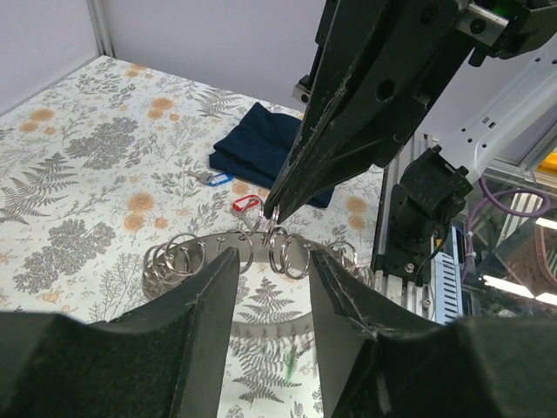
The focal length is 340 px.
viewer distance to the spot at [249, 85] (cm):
80.0
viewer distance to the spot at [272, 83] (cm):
77.9
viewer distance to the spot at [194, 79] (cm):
83.1
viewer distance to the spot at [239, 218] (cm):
53.3
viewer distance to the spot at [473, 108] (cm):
71.0
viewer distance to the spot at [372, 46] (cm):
14.9
